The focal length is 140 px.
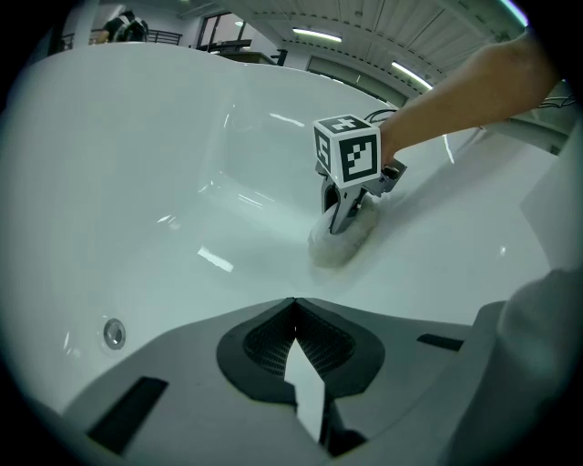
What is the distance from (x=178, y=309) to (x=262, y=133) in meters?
0.526

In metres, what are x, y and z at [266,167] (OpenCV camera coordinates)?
(-0.086, -0.211, 0.421)

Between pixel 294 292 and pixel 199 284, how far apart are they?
0.738ft

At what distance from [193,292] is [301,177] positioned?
0.427m

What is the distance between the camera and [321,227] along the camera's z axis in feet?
0.889

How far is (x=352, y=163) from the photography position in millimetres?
155

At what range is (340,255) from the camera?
0.933 feet

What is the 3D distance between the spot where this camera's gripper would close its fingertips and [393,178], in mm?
250

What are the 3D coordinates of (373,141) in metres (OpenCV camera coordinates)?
(0.103, -0.116, 0.143)

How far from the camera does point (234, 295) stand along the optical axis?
0.275 meters

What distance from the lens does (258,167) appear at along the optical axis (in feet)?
1.398

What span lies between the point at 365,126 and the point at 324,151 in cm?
6.5

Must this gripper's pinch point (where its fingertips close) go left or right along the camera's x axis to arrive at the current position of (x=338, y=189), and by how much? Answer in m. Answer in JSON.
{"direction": "right", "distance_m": 0.070}

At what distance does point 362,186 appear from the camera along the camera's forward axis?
0.634 ft

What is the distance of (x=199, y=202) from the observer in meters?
0.389

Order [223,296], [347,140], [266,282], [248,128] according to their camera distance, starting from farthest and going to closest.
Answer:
[248,128] → [266,282] → [223,296] → [347,140]

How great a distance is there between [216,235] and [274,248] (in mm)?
168

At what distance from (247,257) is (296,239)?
157mm

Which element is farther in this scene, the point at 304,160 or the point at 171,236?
the point at 304,160

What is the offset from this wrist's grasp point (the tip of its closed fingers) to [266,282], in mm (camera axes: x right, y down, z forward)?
(-72, 71, 207)

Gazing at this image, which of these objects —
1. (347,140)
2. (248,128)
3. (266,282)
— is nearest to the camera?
(347,140)

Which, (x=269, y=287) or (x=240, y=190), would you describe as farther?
(x=240, y=190)

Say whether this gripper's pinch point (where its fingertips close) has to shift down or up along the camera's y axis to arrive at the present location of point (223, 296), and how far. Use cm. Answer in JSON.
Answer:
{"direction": "down", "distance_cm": 9.0}

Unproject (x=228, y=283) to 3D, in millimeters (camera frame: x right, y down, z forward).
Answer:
(-148, 121, 287)

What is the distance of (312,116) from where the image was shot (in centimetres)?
33.8

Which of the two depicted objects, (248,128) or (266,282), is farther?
(248,128)

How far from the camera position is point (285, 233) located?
425 mm
